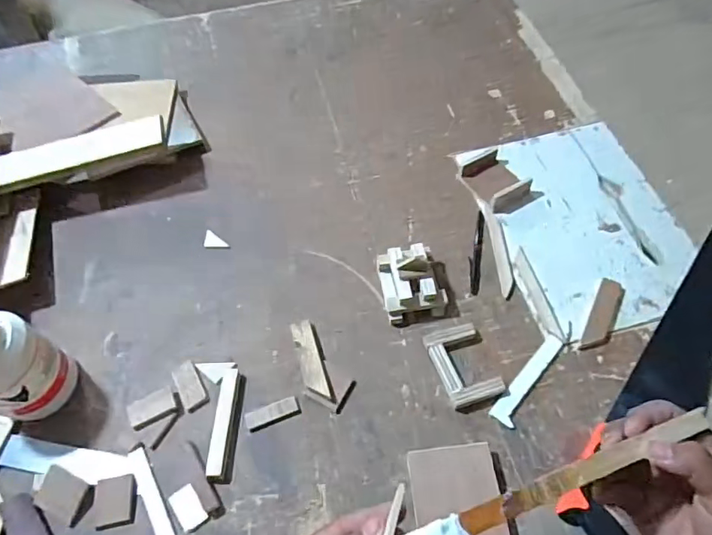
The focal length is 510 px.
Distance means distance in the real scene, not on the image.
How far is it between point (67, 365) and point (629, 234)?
807 millimetres

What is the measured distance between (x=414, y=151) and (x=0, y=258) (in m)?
0.651

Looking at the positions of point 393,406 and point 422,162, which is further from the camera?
point 422,162

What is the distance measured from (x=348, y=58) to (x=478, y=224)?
46.1cm

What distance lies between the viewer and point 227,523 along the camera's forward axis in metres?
0.588

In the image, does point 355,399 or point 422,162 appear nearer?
point 355,399

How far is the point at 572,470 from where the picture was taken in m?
0.325

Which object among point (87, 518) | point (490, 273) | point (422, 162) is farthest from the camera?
point (422, 162)

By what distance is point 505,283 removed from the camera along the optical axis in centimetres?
73.1

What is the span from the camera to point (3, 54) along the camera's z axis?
1.071 meters

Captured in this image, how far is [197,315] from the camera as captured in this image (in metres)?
0.731

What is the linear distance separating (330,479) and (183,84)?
78.5 centimetres

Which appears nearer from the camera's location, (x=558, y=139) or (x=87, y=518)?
(x=87, y=518)

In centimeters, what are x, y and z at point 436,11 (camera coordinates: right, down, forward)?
(16.8, -53.1, 106.8)

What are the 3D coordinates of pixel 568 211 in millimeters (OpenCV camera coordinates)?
(328, -86, 791)

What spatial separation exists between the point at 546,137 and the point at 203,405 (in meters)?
0.688

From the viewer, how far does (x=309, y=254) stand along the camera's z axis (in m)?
0.765

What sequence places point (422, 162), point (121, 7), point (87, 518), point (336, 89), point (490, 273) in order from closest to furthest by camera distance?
point (87, 518), point (490, 273), point (422, 162), point (336, 89), point (121, 7)

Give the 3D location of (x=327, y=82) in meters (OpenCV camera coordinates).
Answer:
(-0.054, -0.353, 0.981)

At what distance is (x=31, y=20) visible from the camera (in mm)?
1724

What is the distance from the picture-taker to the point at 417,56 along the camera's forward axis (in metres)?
1.005

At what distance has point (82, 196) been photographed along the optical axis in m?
0.828

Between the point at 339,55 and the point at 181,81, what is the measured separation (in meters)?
0.314
